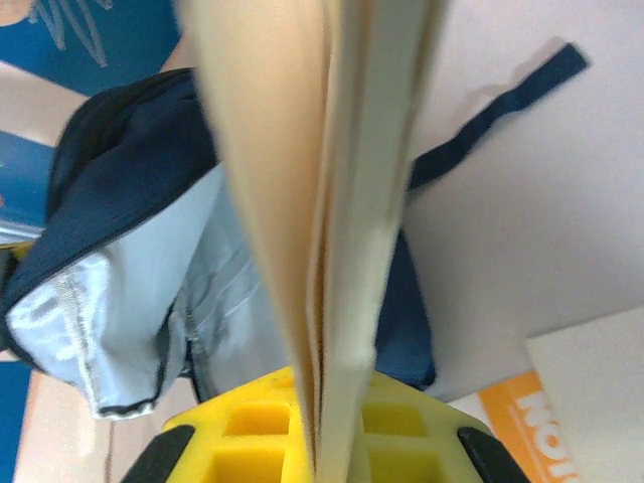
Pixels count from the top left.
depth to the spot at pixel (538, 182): 26.6 centimeters
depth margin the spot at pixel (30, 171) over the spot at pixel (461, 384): 37.1 centimeters
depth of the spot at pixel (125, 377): 27.1 centimeters
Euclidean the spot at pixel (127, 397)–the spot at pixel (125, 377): 2.1 centimeters
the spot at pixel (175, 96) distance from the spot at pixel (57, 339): 16.3 centimeters
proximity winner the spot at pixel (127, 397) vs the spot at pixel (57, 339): The spot at pixel (57, 339)
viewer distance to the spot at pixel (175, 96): 25.1 centimeters
